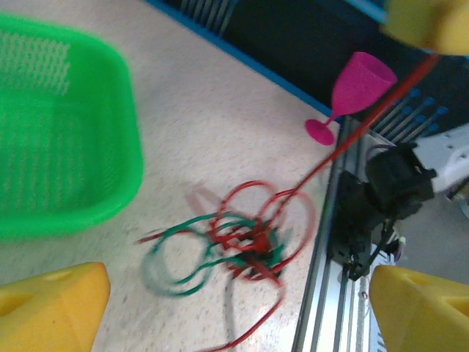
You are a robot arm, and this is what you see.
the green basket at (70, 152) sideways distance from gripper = left 21 centimeters
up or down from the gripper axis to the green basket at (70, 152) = down
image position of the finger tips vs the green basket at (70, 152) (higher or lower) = lower
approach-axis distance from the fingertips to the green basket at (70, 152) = 26 centimeters
